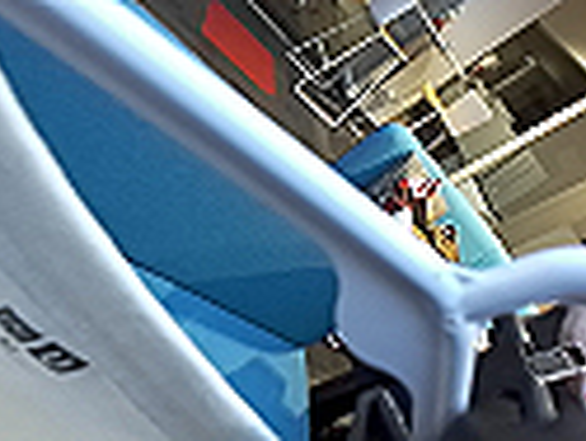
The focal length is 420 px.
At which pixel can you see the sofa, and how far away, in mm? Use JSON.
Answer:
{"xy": [166, 222], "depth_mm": 742}

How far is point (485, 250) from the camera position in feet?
6.258

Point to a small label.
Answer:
(21, 326)

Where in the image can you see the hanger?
(400, 293)

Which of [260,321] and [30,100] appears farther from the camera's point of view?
[260,321]

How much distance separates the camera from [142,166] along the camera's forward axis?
0.667 metres

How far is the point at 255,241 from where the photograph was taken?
0.777 meters

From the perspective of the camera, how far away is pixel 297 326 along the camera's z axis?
3.140 feet

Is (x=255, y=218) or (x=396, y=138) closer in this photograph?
(x=255, y=218)

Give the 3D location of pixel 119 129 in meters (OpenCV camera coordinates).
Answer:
(-0.249, -0.132, 0.625)

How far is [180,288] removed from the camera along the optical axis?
843 millimetres

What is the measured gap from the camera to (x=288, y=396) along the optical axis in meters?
0.909

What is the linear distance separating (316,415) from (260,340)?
0.231 meters

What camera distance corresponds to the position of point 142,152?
2.141 ft

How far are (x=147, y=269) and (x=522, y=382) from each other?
0.648 m

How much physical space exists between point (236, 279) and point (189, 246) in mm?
121

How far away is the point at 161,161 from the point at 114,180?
8.3cm

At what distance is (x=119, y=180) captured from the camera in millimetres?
679

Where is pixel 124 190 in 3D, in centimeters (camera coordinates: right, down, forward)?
(-26.9, -4.8, 69.2)

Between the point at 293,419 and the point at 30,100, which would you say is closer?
the point at 30,100
